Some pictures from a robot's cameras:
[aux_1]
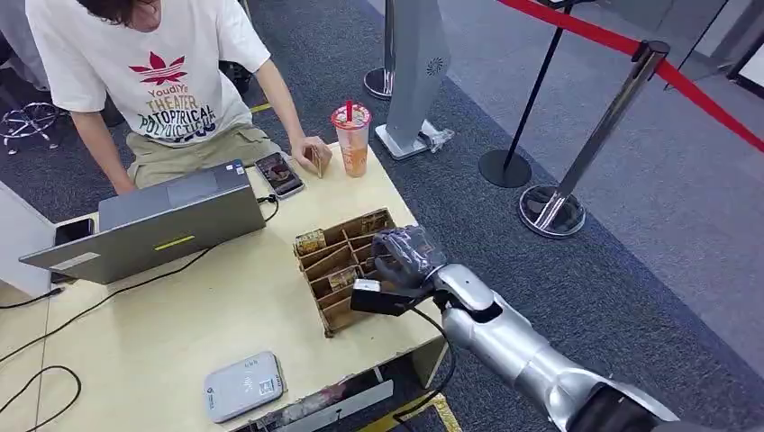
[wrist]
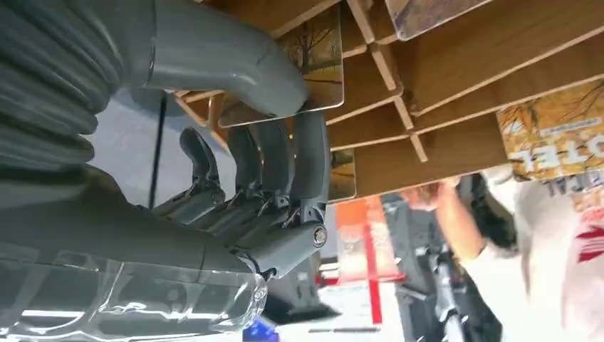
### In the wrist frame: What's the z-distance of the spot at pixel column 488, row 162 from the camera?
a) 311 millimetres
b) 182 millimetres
b

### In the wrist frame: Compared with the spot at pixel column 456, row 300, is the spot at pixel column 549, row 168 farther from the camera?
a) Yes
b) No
b

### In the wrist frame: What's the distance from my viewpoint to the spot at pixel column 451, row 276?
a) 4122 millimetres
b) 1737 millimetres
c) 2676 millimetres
b

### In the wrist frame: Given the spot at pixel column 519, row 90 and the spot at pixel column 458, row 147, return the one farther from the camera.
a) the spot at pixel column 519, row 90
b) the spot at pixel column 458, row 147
b

